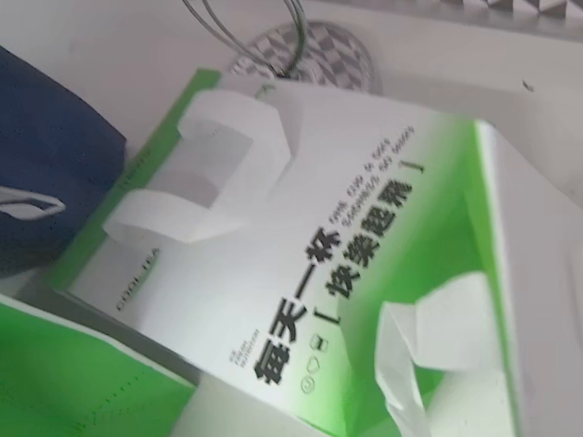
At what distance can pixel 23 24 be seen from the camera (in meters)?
0.658

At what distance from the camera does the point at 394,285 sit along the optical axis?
28.2cm

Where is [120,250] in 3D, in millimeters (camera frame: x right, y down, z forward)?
(-102, 20, 368)

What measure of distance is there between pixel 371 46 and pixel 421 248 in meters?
0.268

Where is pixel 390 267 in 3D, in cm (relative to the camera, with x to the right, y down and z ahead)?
(5.6, 2.6, 28.4)

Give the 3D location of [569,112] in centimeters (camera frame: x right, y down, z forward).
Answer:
(23.1, -8.1, 40.1)

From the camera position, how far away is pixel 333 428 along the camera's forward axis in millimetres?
262

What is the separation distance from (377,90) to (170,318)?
0.263 meters

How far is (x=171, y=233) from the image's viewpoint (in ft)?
1.108

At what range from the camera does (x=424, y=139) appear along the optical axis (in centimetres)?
32.3

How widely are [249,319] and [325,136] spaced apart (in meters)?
0.118

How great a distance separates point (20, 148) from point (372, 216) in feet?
0.785

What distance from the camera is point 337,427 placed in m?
0.262

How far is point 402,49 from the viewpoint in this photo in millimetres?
486

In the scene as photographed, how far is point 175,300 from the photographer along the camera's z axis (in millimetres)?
325

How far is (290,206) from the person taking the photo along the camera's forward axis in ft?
1.045

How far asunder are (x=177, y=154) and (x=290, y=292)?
14.4cm
